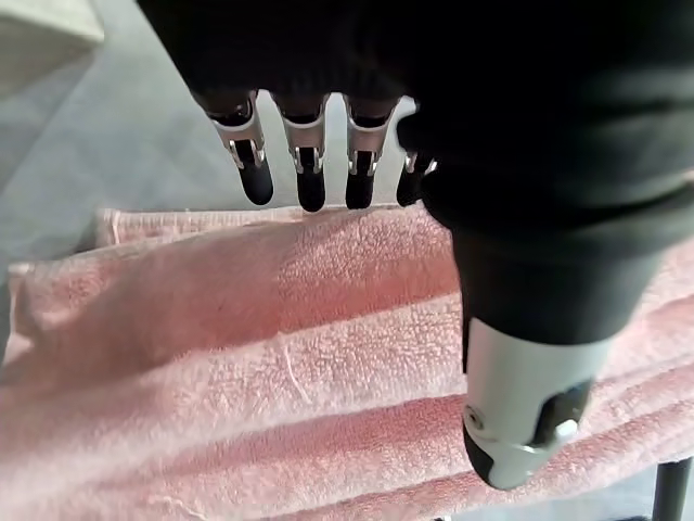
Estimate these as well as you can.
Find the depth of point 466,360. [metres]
0.087

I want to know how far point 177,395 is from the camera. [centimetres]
14.8

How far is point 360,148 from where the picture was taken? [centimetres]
13.7

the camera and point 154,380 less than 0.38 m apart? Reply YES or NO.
YES

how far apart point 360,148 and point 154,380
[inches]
5.4

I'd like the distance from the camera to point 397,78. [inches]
2.3

